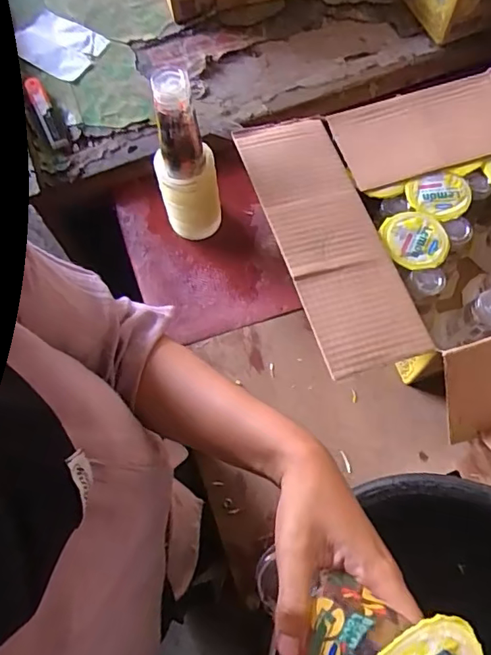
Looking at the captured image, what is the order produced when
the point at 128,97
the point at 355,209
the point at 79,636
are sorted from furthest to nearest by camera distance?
the point at 128,97, the point at 355,209, the point at 79,636

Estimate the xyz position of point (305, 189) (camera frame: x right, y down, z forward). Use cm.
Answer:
(6.9, -16.0, 59.1)

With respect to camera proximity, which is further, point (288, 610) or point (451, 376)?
point (451, 376)

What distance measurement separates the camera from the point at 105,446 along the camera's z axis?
0.301 meters

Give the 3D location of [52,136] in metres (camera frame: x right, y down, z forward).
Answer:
(-0.292, -0.288, 0.768)

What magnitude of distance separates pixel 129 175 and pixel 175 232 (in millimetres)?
112

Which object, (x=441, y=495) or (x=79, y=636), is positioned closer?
(x=79, y=636)

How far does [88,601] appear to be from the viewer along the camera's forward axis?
0.285m

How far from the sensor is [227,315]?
689mm

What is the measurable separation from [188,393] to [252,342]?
321 millimetres

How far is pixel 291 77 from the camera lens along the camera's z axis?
780 millimetres

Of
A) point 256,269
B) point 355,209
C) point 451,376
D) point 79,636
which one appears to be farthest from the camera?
point 256,269

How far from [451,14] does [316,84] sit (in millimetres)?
218

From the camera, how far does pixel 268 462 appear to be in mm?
316

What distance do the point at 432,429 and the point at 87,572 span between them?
459 millimetres

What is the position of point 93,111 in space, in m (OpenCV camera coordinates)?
(-0.235, -0.332, 0.782)

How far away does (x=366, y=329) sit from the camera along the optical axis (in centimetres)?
52.5

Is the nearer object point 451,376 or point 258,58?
point 451,376

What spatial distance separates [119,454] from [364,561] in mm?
154

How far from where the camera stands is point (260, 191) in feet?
1.924

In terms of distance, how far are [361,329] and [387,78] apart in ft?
1.608

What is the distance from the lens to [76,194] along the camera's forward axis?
744 millimetres

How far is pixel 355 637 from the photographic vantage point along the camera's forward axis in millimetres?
217
